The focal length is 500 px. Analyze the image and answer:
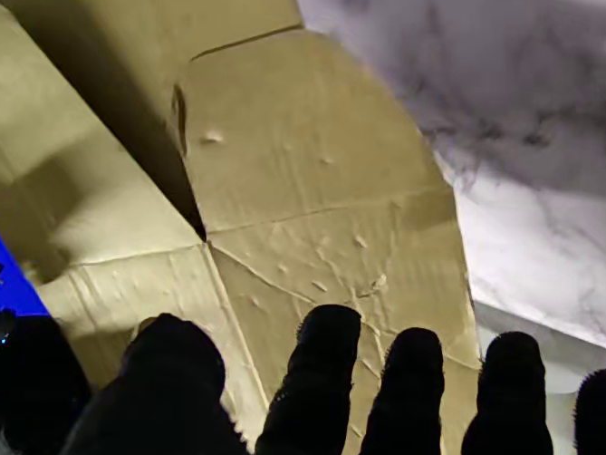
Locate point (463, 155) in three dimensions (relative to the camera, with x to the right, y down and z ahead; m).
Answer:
(0.100, -0.044, 0.300)

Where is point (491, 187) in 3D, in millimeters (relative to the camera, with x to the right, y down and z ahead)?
(123, -26, 311)

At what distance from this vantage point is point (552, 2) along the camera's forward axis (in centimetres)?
17.9

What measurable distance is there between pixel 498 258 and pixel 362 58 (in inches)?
8.35

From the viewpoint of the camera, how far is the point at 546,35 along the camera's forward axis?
0.631 ft

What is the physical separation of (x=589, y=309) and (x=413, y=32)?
11.10 inches

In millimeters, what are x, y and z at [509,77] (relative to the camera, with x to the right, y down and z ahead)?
(95, -69, 222)

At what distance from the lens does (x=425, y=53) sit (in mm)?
245

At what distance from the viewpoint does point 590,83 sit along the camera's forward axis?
197mm

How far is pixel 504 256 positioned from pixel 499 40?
0.221 metres

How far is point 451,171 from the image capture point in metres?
0.322

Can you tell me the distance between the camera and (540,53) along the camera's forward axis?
20.2cm

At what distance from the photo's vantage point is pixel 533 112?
232 millimetres

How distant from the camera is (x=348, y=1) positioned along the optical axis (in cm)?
24.7

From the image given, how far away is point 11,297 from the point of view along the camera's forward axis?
0.410m
